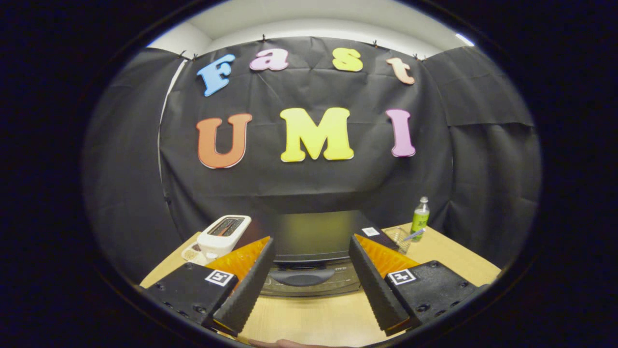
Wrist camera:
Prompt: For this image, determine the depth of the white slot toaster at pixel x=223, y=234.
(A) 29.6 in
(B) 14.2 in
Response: (B) 14.2 in

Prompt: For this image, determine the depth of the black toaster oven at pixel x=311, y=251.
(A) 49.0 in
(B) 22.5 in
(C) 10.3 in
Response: (C) 10.3 in

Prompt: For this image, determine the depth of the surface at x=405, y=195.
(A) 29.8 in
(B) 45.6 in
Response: (A) 29.8 in

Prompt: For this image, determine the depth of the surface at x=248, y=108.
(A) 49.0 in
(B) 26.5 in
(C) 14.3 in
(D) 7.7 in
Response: (B) 26.5 in

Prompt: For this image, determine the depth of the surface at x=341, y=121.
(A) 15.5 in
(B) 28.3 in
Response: (B) 28.3 in

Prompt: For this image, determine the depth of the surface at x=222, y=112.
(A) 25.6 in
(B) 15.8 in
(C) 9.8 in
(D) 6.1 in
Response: (A) 25.6 in

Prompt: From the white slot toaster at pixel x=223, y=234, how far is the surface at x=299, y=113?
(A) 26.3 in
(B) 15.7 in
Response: (A) 26.3 in

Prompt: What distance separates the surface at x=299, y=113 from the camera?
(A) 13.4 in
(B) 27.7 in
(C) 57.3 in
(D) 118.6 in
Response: (B) 27.7 in

